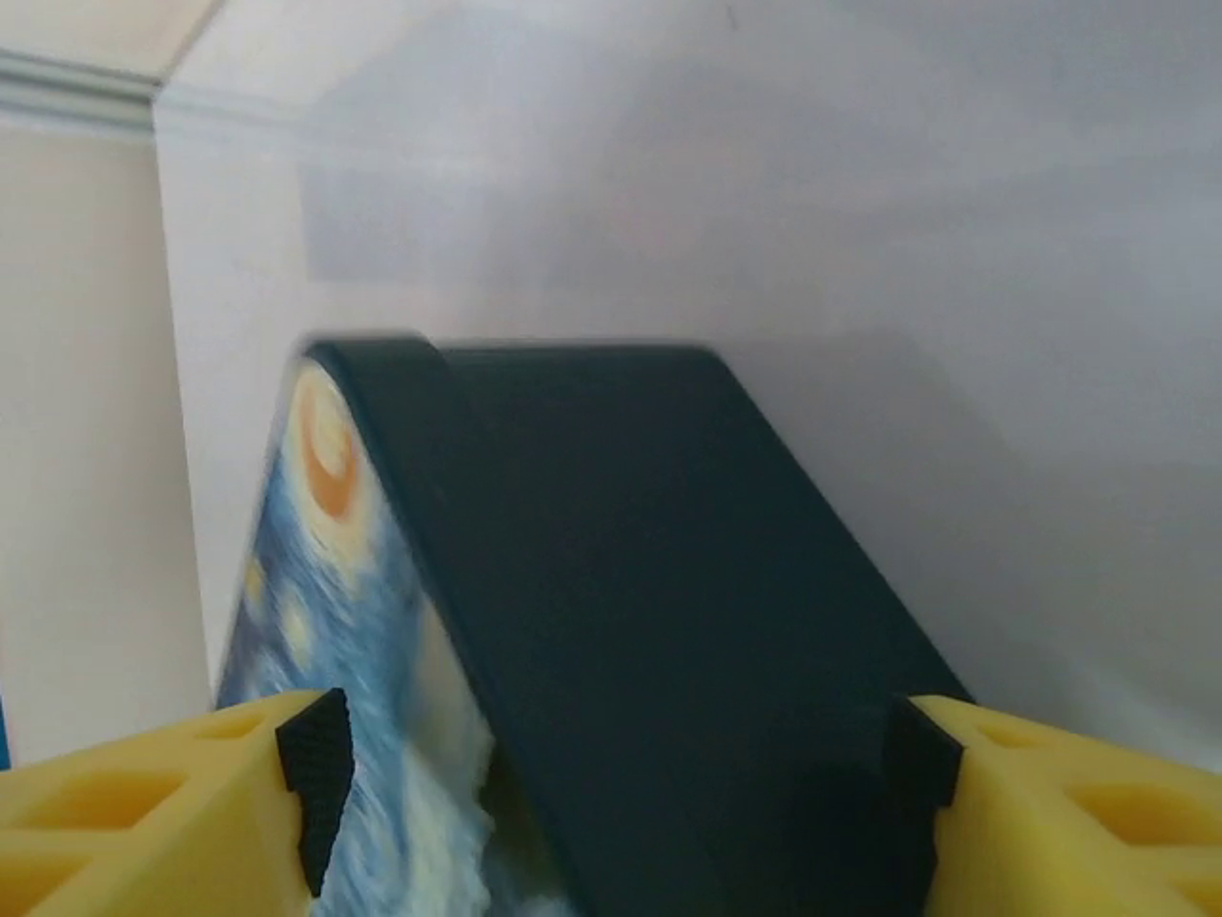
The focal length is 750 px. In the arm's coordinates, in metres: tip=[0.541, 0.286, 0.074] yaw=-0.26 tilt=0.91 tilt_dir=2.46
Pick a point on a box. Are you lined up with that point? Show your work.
Box: pixel (650, 612)
Where the gripper would land if lowered vertically: (617, 726)
Offset right in the picture ~ 0.000 m
Offset up in the picture ~ 0.013 m
Picture right, in the arm's axes = (cos(yaw), sin(yaw)) = (cos(-0.26), sin(-0.26)) = (0.966, -0.257)
Picture up, in the arm's axes = (-sin(yaw), cos(yaw)) = (0.257, 0.966)
Move = offset right * picture right + offset up * picture up = 0.000 * (0.966, -0.257) + 0.013 * (0.257, 0.966) = (0.003, 0.013) m
New position = tip + move = (0.541, 0.286) + (0.003, 0.013) = (0.544, 0.299) m
Distance to move = sqrt(0.003**2 + 0.013**2) = 0.013 m
Lined up (within 0.02 m)? 0.013 < 0.02, so yes
